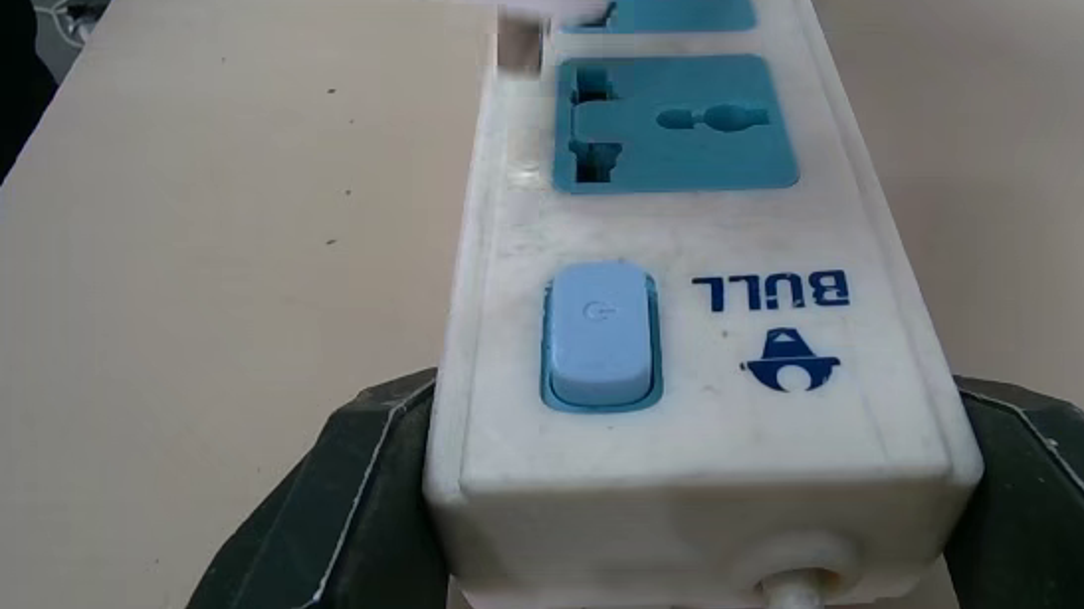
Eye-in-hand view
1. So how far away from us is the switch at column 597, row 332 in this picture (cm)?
7.9cm.
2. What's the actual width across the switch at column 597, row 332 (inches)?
0.5in.
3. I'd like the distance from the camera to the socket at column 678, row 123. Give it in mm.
109mm.
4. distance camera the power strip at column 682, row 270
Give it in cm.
8.8cm.
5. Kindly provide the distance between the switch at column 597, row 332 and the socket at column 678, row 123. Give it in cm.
4.2cm.
